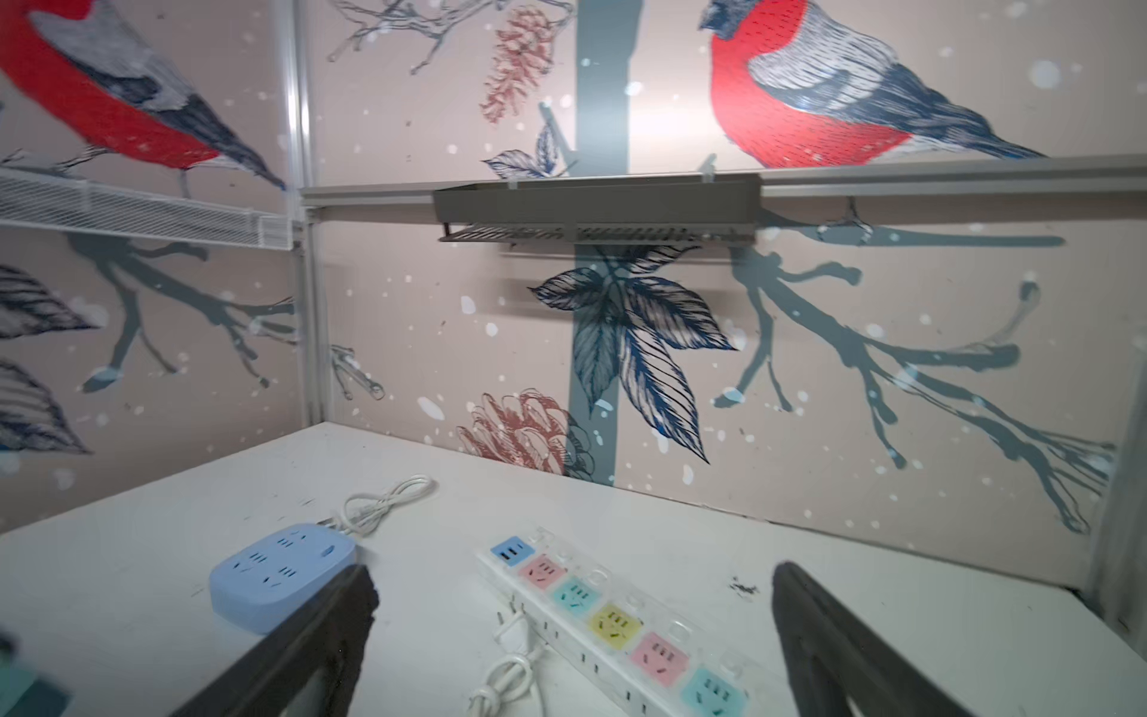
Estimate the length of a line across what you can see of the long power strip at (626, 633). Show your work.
Real size ≈ 7.9 cm
Opposite edges: (595, 683), (650, 596)
Apparent size = sqrt((650 - 595)^2 + (683 - 596)^2) = 103 px
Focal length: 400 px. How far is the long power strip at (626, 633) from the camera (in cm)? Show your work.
Depth = focal length * real size / apparent size = 400 * 7.9 / 103 = 30.7 cm
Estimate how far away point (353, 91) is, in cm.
73.6
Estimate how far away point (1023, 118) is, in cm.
43.3
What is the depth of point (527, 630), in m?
0.328
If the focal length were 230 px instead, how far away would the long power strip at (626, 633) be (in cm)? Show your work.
Depth = focal length * real size / apparent size = 230 * 7.9 / 103 = 17.6 cm
